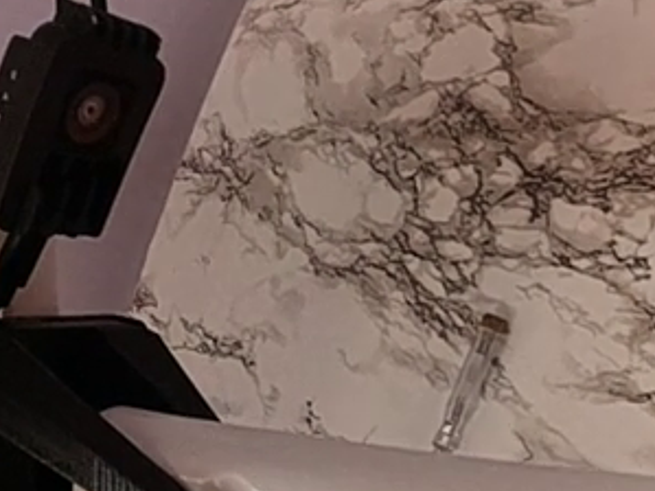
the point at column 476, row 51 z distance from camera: 0.444 m.
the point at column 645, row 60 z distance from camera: 0.361 m.
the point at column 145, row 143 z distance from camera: 0.695 m.
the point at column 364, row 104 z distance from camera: 0.501 m.
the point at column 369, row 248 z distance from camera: 0.460 m.
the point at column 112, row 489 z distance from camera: 0.135 m.
